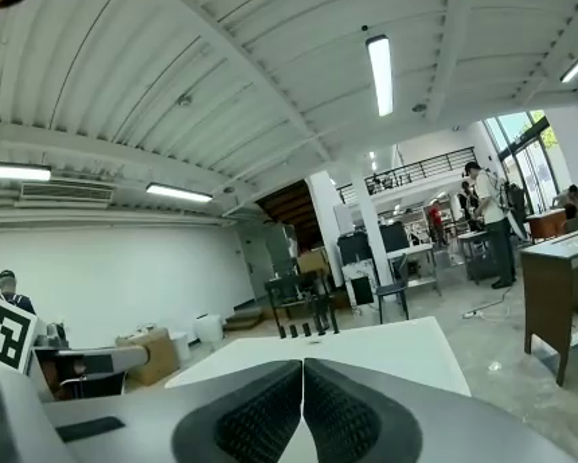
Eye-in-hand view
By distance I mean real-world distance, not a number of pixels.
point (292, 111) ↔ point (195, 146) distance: 1.32 m.
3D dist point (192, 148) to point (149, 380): 3.04 m.
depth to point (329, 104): 2.37 m.
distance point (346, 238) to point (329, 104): 2.20 m.
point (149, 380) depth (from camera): 1.90 m.
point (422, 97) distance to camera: 2.35 m.
